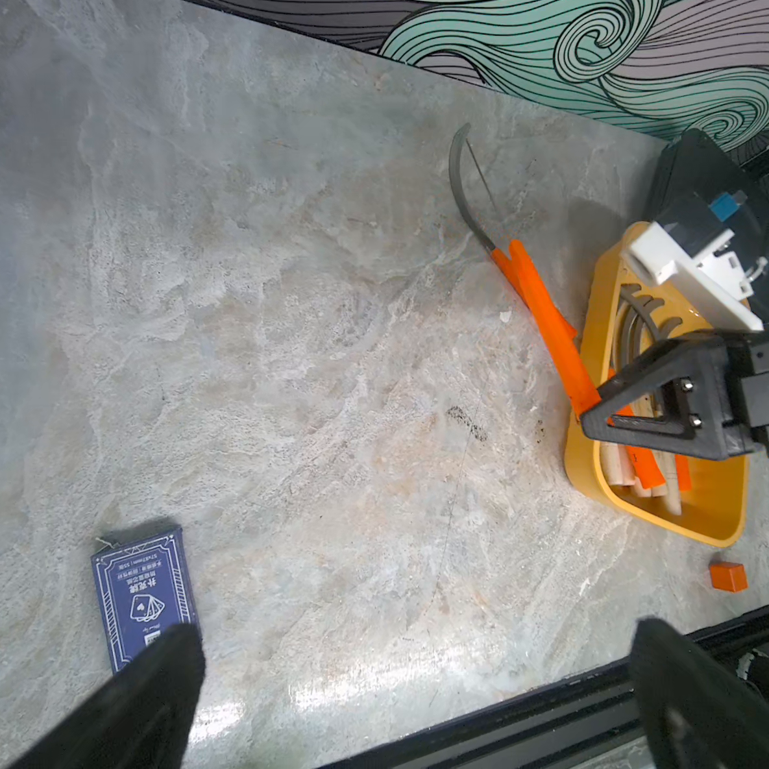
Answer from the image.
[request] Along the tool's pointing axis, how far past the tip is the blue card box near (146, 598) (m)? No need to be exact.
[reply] 0.17 metres.
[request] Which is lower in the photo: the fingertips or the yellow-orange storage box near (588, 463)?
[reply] The fingertips.
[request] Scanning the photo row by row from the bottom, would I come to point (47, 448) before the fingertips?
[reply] No.
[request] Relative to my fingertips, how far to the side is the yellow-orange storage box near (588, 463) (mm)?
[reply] Right: 190 millimetres.
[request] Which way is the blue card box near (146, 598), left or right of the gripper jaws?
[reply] Left.
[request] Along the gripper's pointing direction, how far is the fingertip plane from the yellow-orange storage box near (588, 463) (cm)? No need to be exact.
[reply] 33 centimetres.
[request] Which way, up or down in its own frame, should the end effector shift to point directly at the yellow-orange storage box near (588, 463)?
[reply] Down.
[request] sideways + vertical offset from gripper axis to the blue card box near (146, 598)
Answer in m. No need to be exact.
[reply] Left: 0.21 metres, down: 0.20 metres.
